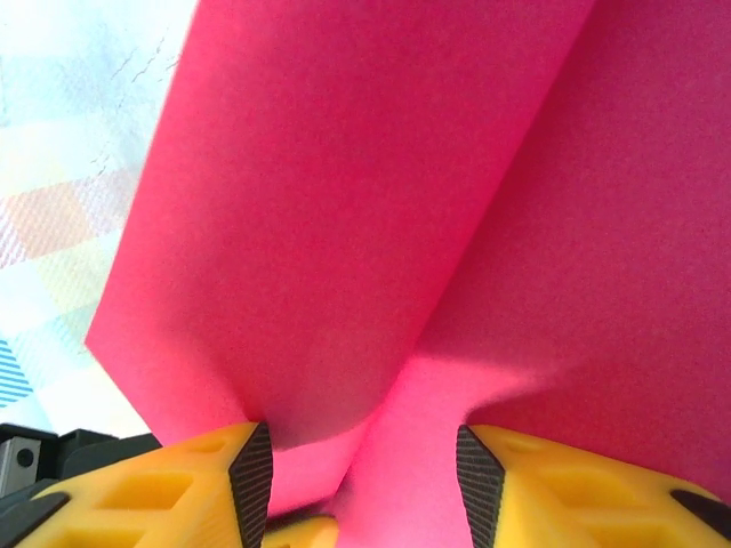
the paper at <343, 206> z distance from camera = 6.9 cm
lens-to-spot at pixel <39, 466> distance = 14.8 cm
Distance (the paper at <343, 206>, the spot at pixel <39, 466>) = 15.1 cm
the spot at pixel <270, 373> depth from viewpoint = 8.7 cm
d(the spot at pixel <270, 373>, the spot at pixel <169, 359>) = 1.8 cm
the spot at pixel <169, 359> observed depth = 8.1 cm
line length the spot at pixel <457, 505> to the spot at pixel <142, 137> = 13.0 cm
